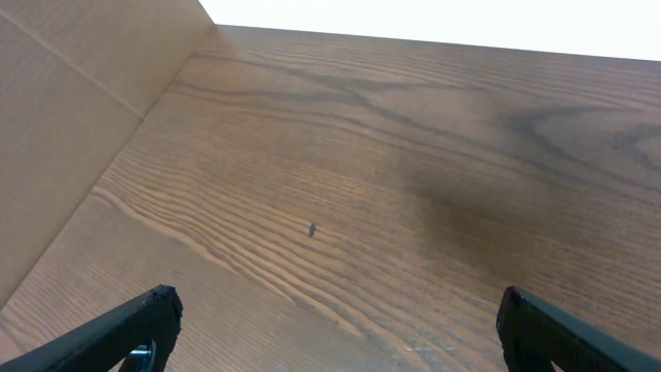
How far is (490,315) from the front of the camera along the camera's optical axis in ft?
0.892

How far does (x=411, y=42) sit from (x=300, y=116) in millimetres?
173

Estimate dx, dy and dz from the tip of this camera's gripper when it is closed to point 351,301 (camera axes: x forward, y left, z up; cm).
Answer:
(21.5, -1.8, -7.2)

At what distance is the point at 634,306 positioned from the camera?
0.810 feet

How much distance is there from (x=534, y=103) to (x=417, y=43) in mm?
164

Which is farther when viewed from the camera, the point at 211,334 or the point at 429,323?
the point at 211,334

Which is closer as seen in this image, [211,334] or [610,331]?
[610,331]

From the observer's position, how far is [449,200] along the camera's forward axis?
325 millimetres

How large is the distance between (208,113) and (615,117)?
0.488 meters

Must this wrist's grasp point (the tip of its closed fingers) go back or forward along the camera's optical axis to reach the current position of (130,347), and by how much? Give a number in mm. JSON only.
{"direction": "back", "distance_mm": 19}

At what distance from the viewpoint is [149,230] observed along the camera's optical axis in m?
0.424

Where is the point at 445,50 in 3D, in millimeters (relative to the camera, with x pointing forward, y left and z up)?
(411, -138, 169)

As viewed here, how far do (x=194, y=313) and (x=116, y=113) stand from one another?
338 mm

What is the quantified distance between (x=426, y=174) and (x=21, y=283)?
1.798 feet

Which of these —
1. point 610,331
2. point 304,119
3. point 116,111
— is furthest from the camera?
point 116,111

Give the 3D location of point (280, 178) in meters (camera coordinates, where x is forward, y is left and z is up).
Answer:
(0.399, 0.063, 0.011)

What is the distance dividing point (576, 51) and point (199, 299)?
1.572 ft

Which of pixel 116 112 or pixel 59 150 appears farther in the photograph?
pixel 116 112

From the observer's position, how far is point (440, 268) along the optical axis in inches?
11.81

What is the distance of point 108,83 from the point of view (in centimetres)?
48.1

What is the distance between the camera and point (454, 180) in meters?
0.333

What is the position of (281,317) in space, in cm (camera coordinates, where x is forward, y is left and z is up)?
(32.3, 5.0, -12.6)

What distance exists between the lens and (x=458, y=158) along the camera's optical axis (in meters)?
0.343

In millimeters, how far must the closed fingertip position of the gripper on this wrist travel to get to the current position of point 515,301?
51

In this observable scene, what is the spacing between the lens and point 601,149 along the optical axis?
0.303m

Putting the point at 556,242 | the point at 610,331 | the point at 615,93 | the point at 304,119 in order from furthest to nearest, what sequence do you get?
the point at 304,119 > the point at 615,93 > the point at 556,242 > the point at 610,331

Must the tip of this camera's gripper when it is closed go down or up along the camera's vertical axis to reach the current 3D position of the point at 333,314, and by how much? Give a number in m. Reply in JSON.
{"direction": "down", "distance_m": 0.084}
